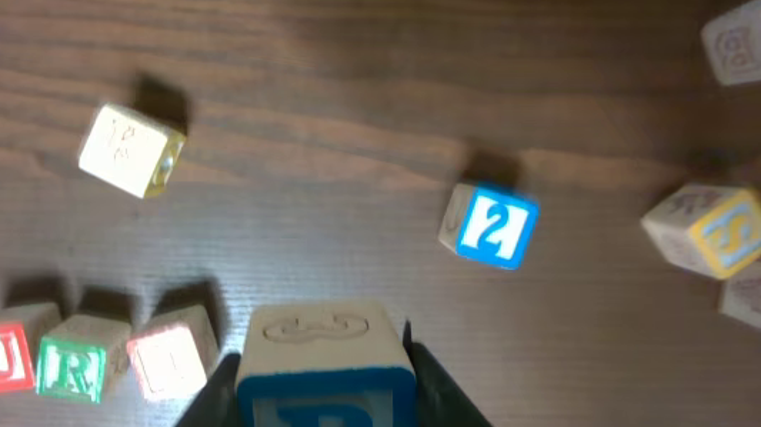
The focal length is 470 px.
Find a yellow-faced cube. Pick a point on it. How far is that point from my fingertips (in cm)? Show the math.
Where the fingertips would meet: at (313, 389), depth ≈ 9.5 cm
Yellow-faced cube: at (133, 147), depth ≈ 19.2 cm
Forward = object depth - fingertip depth = 19.2 - 9.5 = 9.7 cm
Right of the fingertips ≈ -7.5 cm
Down from the fingertips ≈ -6.4 cm
Total distance = √(forward² + right² + down²) = √(9.7² + (-7.5)² + (-6.4)²) = 13.8 cm
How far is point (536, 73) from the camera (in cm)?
21.6
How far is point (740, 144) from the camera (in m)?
0.221
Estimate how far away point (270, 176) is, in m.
0.224
